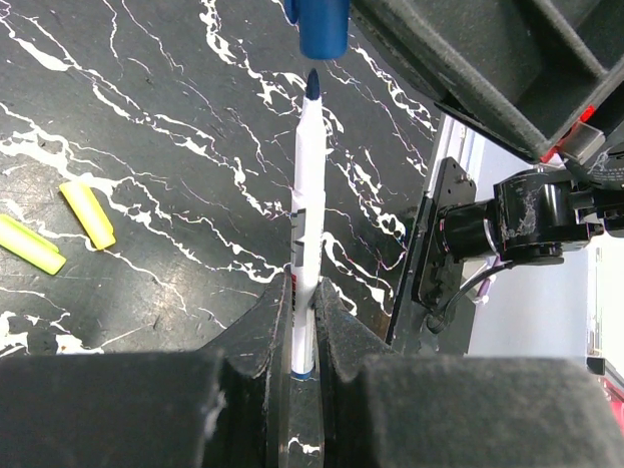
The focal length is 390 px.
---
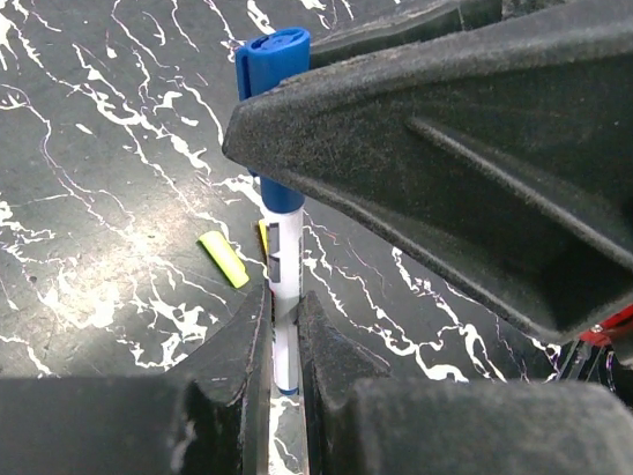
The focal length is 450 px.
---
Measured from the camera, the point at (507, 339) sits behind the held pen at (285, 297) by 272 millimeters.
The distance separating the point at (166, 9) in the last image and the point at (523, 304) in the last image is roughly 329 millimeters.
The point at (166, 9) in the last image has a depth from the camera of 325 millimeters.
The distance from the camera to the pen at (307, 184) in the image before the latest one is 111 millimeters.
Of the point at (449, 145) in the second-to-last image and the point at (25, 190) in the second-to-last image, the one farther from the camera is the point at (449, 145) in the second-to-last image.
